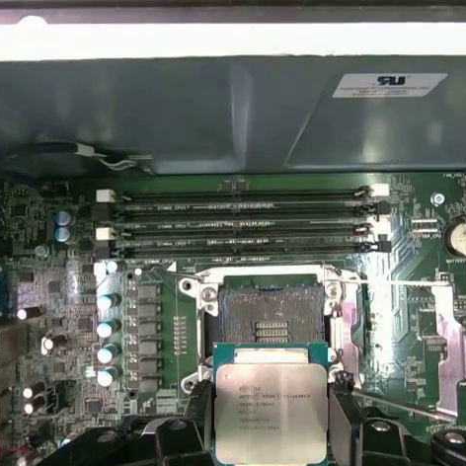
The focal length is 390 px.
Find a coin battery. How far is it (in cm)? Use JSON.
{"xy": [465, 238], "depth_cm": 22.3}
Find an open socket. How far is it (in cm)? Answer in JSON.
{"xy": [263, 301], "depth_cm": 22.1}
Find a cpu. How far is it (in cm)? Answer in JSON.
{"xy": [271, 403], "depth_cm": 14.9}
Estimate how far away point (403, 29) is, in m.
0.077
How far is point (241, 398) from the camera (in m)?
0.149
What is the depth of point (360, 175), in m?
0.226
